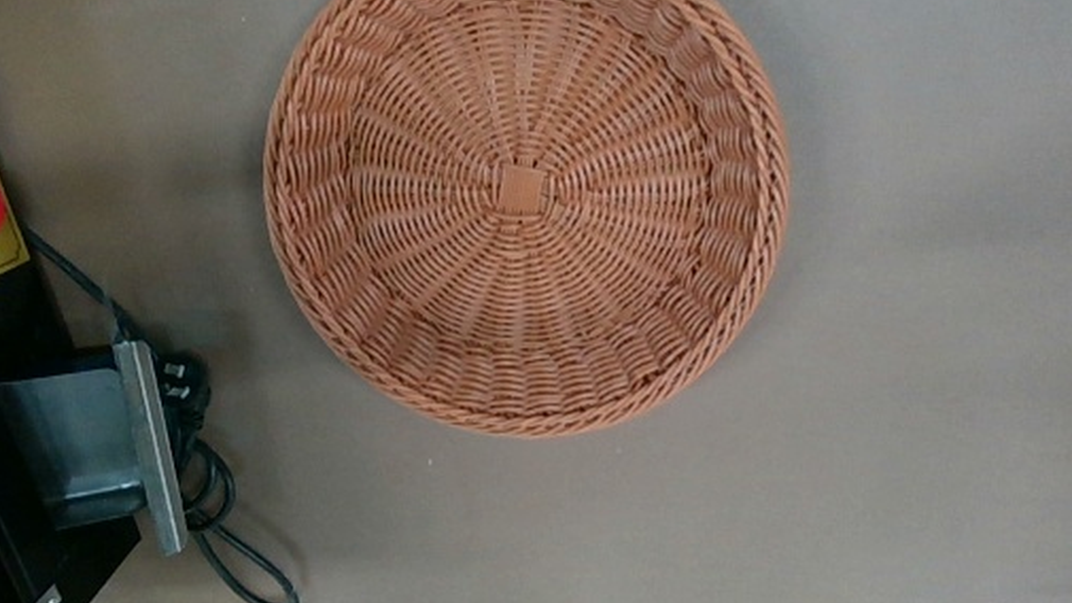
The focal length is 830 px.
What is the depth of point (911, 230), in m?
0.500
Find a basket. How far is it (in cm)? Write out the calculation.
Location: (527, 166)
Edges: (270, 130), (784, 223)
Size in pixels = sqrt((784 - 270)^2 + (223 - 130)^2) = 522 px
Real size: about 28.7 cm
Depth = focal length * real size / size in pixels = 830 * 28.7 / 522 = 45.6 cm
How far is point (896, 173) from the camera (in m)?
0.488
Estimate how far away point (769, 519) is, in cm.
58.5
